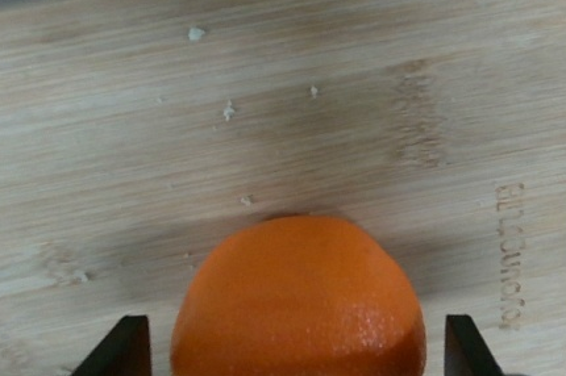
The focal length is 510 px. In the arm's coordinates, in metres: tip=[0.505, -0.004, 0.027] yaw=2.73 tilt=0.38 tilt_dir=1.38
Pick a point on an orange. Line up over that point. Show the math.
Orange: pixel (298, 328)
Going straight down, the gripper lands at: (296, 288)
Error right in the picture ≈ 0.000 m
Error up in the picture ≈ 0.028 m (measured parallel to the ground, though from here the point appears below the landing spot)
Picture right, in the arm's axes = (cos(yaw), sin(yaw)) = (cos(2.73), sin(2.73)) = (-0.916, 0.400)
Picture up, in the arm's axes = (-sin(yaw), cos(yaw)) = (-0.400, -0.916)
Move = error right * picture right + error up * picture up = 0.000 * (-0.916, 0.400) + 0.028 * (-0.400, -0.916) = (-0.011, -0.026) m
Target = tip + move = (0.505, -0.004) + (-0.011, -0.026) = (0.494, -0.030) m
Length of the move = sqrt((-0.011)^2 + (-0.026)^2) = 0.028 m
Already lined up (within 0.02 m)? 0.028 >= 0.02, so no
